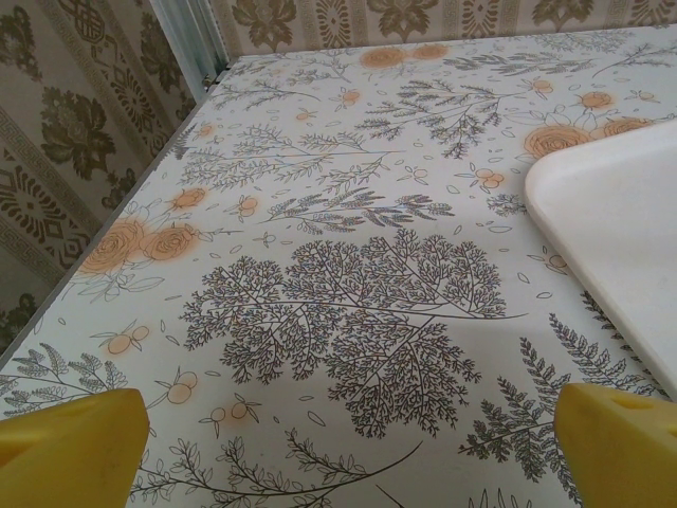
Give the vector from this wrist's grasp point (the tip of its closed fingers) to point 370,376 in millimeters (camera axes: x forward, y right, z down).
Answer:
(78, 10, 16)

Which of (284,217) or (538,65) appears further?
(538,65)

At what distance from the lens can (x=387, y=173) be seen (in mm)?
256

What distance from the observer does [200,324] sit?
0.666 ft

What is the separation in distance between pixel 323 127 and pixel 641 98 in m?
0.211

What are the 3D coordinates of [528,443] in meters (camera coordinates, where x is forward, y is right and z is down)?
(0.145, 0.066, 0.067)

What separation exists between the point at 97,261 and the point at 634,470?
0.265m

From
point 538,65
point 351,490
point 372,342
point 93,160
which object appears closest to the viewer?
point 351,490

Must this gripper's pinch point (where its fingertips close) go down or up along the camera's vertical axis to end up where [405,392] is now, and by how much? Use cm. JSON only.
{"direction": "down", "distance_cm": 2.1}

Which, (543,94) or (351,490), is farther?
(543,94)

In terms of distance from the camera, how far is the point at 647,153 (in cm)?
22.5

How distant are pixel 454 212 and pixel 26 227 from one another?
0.955 feet

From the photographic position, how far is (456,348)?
0.173 m

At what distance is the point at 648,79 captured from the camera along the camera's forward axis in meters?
0.276

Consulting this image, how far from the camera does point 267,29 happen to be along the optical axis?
431mm

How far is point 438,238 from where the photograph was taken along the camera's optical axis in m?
0.214

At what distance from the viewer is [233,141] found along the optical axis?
309 millimetres

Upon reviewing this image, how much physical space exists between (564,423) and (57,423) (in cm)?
10.3

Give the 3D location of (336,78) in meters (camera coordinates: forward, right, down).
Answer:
(0.347, -0.004, -0.148)

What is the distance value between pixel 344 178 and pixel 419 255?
0.259ft

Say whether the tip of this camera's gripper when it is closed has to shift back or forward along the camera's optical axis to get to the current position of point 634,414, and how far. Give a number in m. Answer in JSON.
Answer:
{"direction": "back", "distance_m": 0.020}

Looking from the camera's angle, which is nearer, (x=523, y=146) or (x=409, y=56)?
(x=523, y=146)

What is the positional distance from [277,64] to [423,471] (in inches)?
14.31

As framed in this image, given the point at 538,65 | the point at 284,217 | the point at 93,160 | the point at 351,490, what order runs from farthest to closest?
the point at 93,160
the point at 538,65
the point at 284,217
the point at 351,490

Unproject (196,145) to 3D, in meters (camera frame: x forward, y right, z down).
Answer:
(0.313, -0.111, -0.083)

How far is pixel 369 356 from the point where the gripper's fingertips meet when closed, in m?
0.085

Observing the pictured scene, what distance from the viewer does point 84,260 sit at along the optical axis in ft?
0.887
